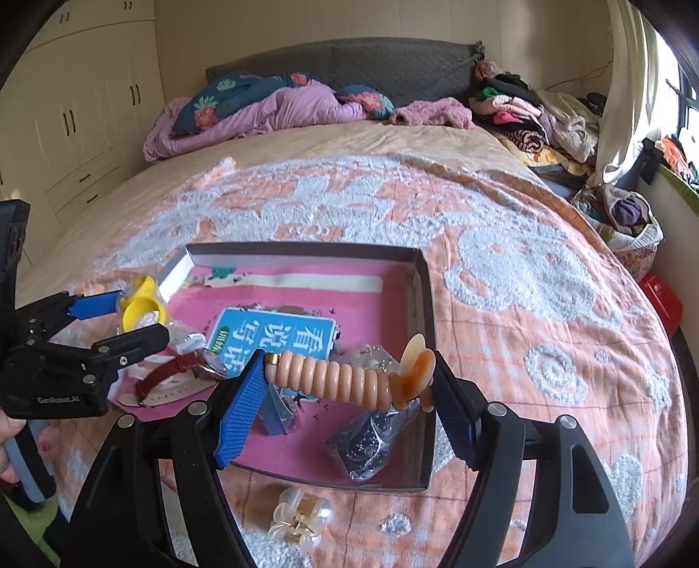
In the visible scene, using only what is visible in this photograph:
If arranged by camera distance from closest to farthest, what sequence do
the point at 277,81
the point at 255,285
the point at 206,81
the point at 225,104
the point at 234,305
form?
the point at 234,305 → the point at 255,285 → the point at 225,104 → the point at 277,81 → the point at 206,81

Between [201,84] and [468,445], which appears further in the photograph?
[201,84]

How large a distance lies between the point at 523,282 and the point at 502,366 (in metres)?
0.135

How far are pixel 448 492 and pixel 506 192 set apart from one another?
1.791 ft

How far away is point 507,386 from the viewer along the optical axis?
181mm

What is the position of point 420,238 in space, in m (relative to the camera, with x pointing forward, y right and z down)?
(0.352, 0.100, -0.066)

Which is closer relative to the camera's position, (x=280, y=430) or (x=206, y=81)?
(x=280, y=430)

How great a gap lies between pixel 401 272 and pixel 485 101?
149.9 cm

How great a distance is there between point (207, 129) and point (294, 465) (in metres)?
1.567

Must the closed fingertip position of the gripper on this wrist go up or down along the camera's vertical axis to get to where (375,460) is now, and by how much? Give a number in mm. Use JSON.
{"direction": "down", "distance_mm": 67}

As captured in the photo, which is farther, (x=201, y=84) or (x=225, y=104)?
(x=201, y=84)

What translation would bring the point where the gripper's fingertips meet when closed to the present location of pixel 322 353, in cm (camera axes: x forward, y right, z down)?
(9.5, -2.2, 2.1)

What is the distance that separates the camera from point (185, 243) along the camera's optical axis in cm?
38.3

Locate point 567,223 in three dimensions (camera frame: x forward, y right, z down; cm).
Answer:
(37.1, 42.0, -11.9)

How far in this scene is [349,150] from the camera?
732 millimetres

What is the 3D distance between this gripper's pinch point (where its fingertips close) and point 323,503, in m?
0.103

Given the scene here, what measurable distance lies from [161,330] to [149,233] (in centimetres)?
46.0

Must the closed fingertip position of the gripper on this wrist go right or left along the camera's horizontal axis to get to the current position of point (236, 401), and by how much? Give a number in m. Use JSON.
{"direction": "left", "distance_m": 0.037}

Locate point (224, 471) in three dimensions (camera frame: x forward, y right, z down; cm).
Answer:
(15.1, -9.2, 13.9)

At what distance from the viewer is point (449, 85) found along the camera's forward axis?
4.363ft

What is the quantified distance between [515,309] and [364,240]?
8.22 inches

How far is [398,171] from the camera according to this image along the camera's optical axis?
0.561m

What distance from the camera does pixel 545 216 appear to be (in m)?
0.389

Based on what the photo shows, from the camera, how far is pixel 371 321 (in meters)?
0.250

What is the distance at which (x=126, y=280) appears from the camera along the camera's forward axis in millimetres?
320

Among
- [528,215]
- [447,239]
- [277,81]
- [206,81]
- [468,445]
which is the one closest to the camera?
[468,445]

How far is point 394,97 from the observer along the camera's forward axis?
145.5 centimetres
